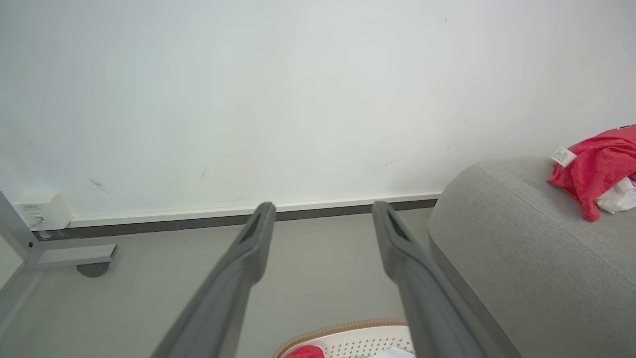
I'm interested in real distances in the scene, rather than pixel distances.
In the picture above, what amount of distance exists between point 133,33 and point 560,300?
90.0 cm

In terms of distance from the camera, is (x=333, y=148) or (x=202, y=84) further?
(x=333, y=148)

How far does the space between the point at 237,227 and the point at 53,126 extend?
1.657 feet

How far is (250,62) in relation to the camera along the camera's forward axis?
0.539 metres

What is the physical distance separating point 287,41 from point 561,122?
1004mm

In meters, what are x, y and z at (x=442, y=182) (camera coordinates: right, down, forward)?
(0.459, -0.028, 0.886)

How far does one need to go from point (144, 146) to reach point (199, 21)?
1.054 ft

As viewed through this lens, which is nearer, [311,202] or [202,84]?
[202,84]

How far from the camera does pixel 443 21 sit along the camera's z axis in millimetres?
573

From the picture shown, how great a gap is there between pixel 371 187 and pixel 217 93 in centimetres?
53.9

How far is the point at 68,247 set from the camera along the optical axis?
0.627 m

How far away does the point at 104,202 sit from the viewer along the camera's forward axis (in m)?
0.648

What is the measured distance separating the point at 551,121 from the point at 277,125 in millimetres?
961

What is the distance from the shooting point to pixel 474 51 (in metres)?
0.631

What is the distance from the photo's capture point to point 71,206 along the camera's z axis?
0.632 m

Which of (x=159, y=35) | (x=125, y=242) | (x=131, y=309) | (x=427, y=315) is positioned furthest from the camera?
(x=125, y=242)

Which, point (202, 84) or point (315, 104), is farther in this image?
point (315, 104)

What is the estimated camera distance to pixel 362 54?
1.903 feet

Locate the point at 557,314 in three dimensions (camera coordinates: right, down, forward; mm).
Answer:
(381, 199, 363)

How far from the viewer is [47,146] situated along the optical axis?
53.7 cm

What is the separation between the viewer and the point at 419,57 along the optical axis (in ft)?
2.004

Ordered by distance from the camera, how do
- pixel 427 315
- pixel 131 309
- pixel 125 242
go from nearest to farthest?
pixel 427 315 < pixel 131 309 < pixel 125 242

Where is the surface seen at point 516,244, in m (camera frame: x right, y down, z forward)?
(0.363, 0.101, 0.432)
